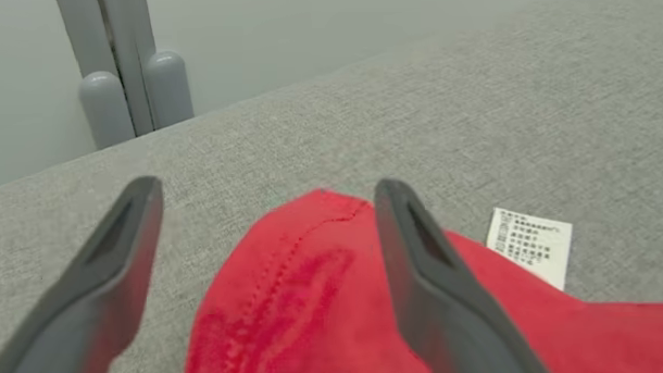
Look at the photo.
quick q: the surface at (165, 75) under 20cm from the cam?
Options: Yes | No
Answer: No
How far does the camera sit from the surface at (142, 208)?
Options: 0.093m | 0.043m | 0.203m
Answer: 0.093m
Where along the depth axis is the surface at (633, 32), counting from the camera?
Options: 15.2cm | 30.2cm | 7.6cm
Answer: 30.2cm
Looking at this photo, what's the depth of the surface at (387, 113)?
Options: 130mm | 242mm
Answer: 242mm
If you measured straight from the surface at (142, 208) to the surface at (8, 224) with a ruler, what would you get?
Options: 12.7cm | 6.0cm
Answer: 12.7cm
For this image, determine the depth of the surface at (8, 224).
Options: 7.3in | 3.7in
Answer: 7.3in
